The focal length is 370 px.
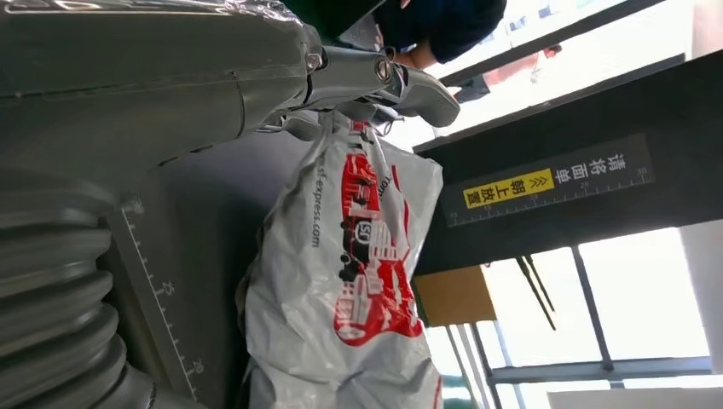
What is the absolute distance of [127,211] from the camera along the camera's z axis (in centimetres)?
22.2

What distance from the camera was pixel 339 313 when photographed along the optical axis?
25.9 centimetres

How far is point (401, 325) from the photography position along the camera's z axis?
0.27 m

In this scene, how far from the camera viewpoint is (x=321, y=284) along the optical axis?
0.26 metres

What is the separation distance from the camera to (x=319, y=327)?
0.25 m

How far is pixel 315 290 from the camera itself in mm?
254

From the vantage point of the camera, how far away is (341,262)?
265mm

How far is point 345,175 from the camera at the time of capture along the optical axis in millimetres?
273

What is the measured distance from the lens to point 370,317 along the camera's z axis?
26.3 cm
